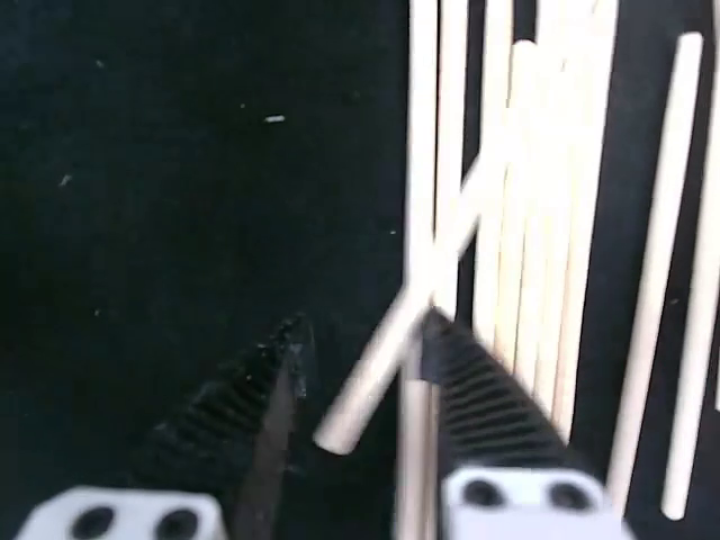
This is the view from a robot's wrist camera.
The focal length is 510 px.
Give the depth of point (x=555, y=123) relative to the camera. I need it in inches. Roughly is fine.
5 inches
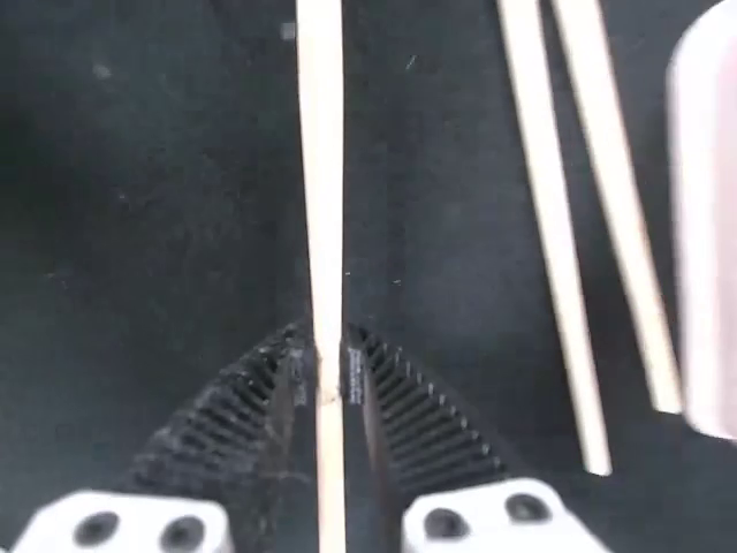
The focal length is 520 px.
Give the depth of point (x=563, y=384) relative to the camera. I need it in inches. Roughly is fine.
7 inches
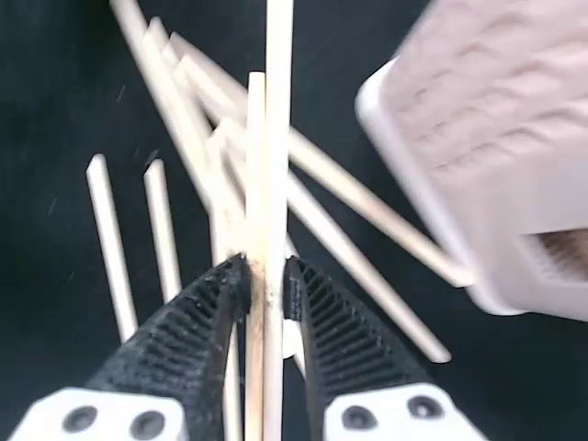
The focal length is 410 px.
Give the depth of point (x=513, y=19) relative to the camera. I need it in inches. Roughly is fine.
5 inches
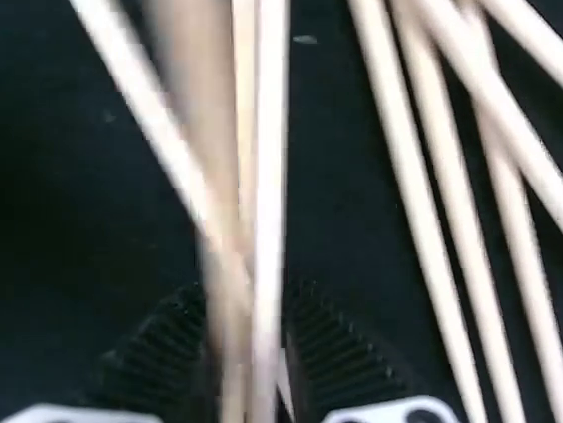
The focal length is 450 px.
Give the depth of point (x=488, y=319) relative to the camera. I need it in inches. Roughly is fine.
5 inches
